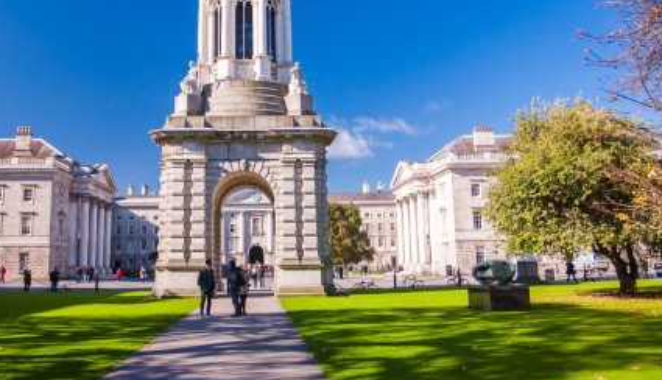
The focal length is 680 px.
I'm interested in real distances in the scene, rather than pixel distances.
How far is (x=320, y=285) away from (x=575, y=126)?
13.8m

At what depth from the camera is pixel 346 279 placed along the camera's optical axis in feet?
246

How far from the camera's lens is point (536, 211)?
30.3m

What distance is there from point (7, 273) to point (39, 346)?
6472 centimetres

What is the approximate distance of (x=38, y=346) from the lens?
47.0 ft

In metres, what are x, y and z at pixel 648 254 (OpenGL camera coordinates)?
(14.72, -2.93, -32.83)

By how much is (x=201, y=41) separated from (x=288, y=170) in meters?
11.2

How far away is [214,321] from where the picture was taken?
19892mm

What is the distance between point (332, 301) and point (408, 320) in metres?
9.35

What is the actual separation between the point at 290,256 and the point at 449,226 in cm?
4841

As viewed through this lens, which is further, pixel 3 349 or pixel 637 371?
pixel 3 349

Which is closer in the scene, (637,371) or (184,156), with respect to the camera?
(637,371)

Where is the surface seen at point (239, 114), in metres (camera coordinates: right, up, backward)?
(-4.72, 3.87, -34.16)

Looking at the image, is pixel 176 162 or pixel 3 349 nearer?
pixel 3 349

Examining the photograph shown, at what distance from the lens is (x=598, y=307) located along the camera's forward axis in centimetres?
2383

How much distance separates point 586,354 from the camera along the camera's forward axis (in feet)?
41.5

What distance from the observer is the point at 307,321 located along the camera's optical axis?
19412 mm

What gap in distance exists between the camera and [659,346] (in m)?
13.6

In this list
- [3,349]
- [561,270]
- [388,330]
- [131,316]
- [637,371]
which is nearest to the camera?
[637,371]

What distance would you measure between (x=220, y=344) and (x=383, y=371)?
480 cm

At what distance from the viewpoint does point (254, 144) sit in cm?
3326

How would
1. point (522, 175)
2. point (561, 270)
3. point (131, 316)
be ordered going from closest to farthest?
point (131, 316) < point (522, 175) < point (561, 270)

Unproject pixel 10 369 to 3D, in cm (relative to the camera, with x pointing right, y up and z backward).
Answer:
(-530, -295, -1115)
